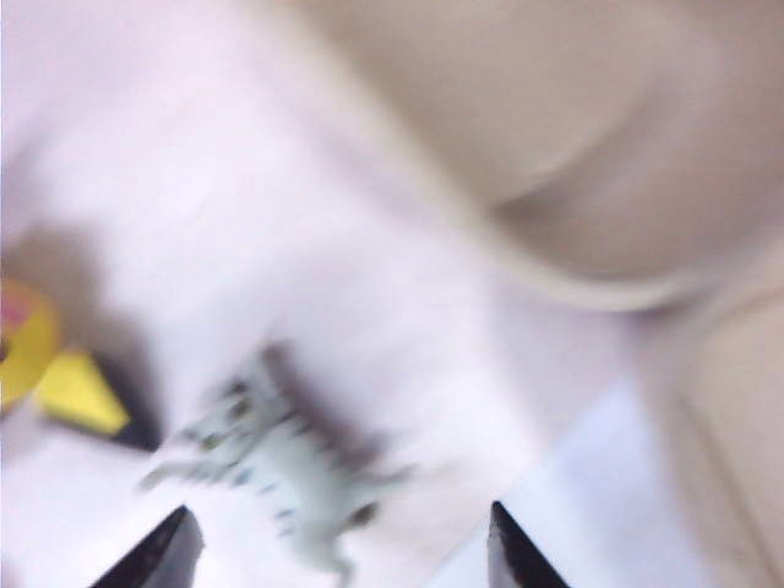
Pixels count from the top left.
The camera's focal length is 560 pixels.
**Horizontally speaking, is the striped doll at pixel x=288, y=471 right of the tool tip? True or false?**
False

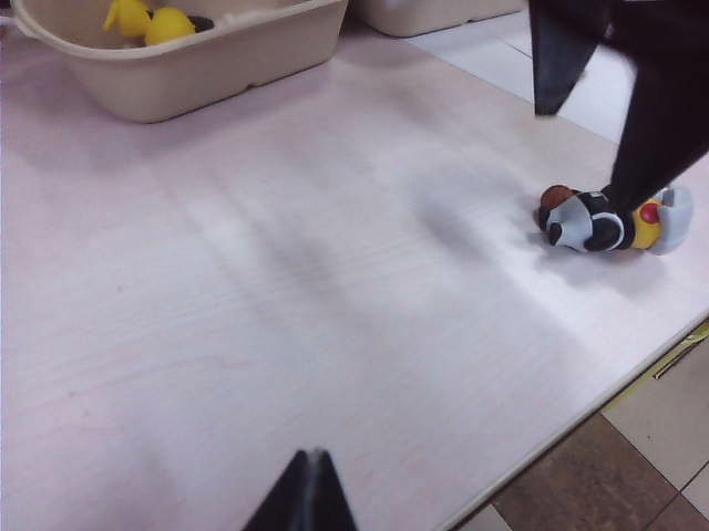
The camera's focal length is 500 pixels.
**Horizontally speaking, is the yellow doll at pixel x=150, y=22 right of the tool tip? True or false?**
False

